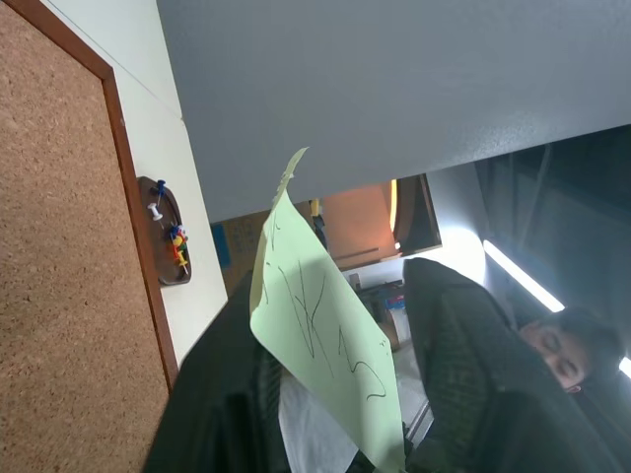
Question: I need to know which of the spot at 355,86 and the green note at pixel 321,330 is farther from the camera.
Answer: The spot at 355,86

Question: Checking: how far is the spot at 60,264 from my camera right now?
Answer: Approximately 6.9 inches

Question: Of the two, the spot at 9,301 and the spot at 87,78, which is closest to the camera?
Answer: The spot at 9,301

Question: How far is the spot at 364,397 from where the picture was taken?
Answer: Approximately 4.2 inches

